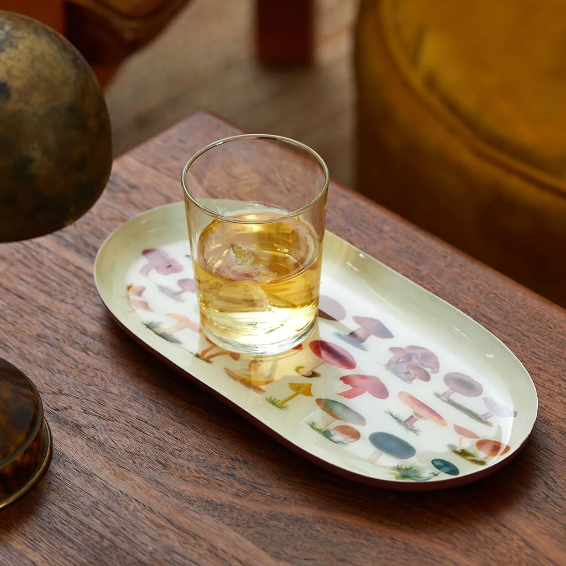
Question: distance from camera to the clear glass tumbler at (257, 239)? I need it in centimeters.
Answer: 67.6

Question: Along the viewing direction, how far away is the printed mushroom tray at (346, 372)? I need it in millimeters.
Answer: 676

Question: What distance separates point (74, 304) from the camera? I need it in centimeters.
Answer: 71.4

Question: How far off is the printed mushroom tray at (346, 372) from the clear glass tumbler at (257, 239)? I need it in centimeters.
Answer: 9.1

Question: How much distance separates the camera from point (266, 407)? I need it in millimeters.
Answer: 651

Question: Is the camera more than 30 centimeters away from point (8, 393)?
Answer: Yes

